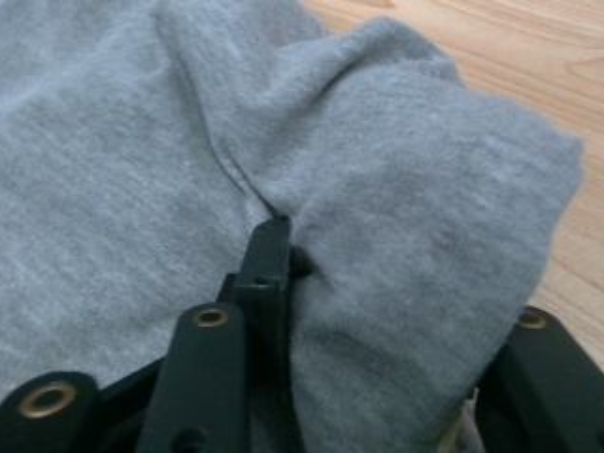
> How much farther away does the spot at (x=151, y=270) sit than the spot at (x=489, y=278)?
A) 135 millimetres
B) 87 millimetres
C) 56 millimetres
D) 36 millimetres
D
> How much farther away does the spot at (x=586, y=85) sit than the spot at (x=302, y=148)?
27 millimetres
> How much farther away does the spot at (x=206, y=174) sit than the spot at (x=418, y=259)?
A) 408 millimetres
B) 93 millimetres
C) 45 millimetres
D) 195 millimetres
C
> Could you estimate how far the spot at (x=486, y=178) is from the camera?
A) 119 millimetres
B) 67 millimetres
B
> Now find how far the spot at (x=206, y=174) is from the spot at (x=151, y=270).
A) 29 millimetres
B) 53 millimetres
A
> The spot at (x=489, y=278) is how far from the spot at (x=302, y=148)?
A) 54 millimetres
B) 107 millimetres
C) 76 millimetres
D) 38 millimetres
A
